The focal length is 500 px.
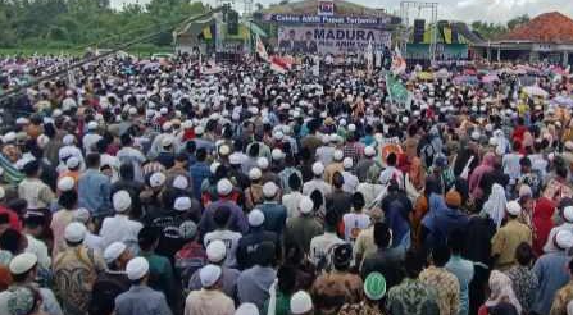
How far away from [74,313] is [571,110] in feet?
41.5

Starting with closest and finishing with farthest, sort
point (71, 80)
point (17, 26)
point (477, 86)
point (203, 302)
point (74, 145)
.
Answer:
point (203, 302) < point (74, 145) < point (71, 80) < point (477, 86) < point (17, 26)

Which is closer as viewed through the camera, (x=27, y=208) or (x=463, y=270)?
(x=463, y=270)

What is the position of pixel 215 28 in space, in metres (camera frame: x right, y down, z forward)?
(-4.21, -7.93, 31.97)

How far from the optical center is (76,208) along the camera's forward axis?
222 inches

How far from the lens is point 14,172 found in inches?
265

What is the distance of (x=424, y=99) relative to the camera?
1512 centimetres

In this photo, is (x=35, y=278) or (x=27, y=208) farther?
(x=27, y=208)

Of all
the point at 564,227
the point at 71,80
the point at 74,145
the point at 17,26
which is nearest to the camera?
the point at 564,227

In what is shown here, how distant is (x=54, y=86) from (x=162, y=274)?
12.0 metres

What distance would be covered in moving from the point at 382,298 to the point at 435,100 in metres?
11.7

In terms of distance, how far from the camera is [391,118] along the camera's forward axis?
10812 mm

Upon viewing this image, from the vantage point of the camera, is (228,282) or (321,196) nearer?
(228,282)

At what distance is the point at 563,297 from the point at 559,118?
9.13m

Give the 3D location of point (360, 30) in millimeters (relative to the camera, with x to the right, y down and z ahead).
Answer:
(5366, -9102, 35594)

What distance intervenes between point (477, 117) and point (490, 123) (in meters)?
1.13

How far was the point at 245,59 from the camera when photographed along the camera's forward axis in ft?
103

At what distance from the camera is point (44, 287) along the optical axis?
14.0 ft

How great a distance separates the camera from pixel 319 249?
456 cm

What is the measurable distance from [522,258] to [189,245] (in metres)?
2.96

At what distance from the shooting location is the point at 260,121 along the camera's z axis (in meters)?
10.1

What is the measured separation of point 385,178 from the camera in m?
6.17

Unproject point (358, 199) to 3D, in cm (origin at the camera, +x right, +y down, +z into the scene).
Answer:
(74, 43, 509)
